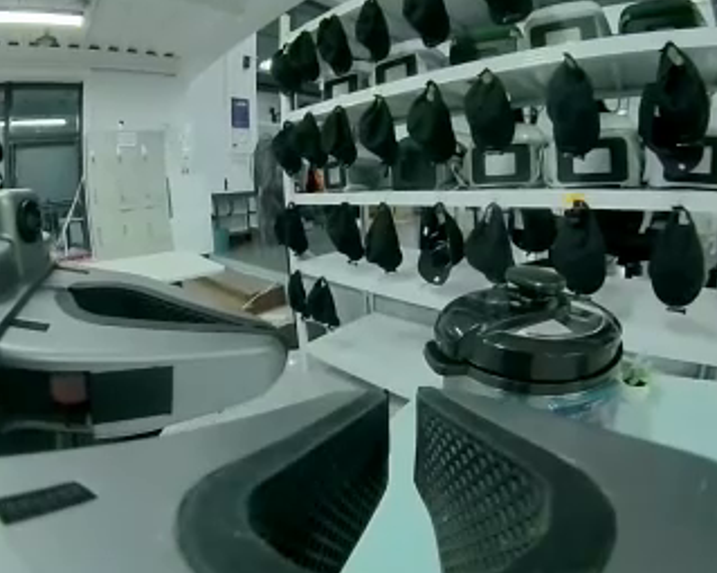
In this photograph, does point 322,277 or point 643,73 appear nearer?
point 643,73

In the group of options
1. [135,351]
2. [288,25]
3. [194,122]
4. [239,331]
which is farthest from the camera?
[194,122]

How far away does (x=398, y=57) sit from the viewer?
1.229 metres

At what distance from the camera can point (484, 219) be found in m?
0.979

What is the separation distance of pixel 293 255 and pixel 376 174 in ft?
2.069

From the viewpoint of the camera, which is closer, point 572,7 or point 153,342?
point 153,342

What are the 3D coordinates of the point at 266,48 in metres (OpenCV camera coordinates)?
(-1.664, -3.916, 4.793)

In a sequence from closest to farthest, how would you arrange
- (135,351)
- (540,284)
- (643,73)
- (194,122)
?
(135,351)
(540,284)
(643,73)
(194,122)

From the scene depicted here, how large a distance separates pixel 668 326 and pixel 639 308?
138mm

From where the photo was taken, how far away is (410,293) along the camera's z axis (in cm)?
133.5

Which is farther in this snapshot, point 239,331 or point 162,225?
point 162,225

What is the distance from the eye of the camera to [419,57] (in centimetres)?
116.2

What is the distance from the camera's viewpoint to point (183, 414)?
11.1 cm

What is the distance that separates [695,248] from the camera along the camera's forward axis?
1.884 feet

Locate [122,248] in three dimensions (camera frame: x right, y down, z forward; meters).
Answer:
(-2.715, -0.347, 3.548)

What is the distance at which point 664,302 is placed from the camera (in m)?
0.705

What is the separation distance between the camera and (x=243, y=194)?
465.4 cm

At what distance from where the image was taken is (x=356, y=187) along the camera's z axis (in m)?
1.548

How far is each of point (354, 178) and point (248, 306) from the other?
5.645ft

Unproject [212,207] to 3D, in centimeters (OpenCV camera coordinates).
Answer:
(-197.4, -100.0, 434.0)

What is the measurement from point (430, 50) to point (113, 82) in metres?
4.125

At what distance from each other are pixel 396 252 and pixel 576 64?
2.898ft

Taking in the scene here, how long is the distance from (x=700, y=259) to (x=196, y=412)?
3.187 feet
